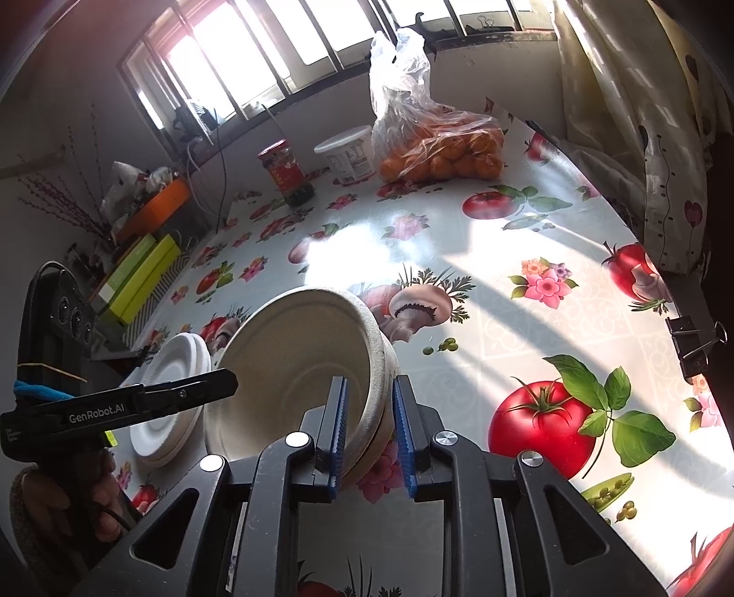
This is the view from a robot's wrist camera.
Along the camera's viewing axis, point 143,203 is 22.6 in out.
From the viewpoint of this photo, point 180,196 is 25.7 in away.
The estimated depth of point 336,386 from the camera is 4.3 in.
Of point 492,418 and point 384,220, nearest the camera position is point 492,418.
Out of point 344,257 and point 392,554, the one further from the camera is point 344,257.
